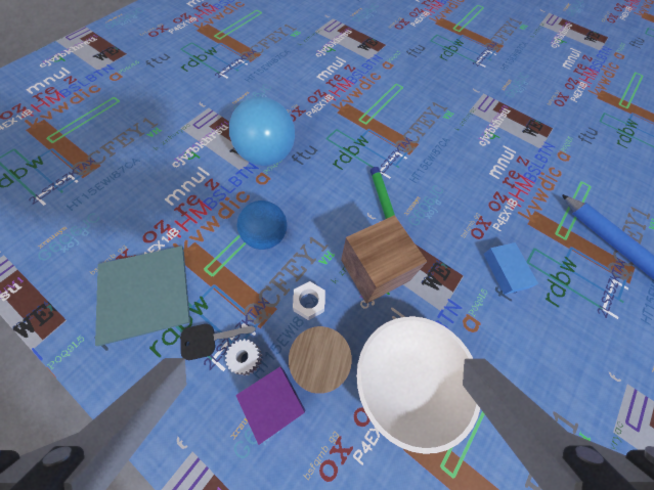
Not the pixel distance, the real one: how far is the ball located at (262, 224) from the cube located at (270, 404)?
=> Approx. 131 mm
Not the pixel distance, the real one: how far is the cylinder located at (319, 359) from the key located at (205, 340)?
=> Approx. 105 mm
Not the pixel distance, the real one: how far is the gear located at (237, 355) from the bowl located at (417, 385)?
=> Approx. 138 mm
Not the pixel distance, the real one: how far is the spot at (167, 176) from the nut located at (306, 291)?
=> Approx. 189 mm
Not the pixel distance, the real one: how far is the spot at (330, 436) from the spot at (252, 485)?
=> Approx. 60 mm
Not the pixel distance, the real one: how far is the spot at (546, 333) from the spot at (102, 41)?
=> Approx. 600 mm
